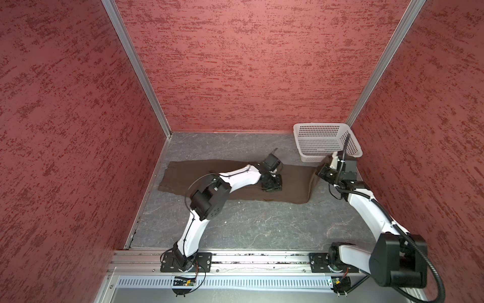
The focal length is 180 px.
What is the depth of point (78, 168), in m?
0.60
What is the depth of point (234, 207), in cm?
91.1
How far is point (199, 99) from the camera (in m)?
1.07
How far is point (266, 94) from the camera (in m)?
1.03
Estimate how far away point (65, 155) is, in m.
0.56
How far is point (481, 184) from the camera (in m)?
0.53
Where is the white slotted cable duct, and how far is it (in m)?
(209, 282), 0.715 m
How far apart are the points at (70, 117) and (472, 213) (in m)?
1.27
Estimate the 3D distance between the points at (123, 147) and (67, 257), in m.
0.43
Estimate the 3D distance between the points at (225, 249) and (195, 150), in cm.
58.9
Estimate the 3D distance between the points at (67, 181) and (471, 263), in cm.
125.7
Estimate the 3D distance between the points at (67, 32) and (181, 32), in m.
0.38
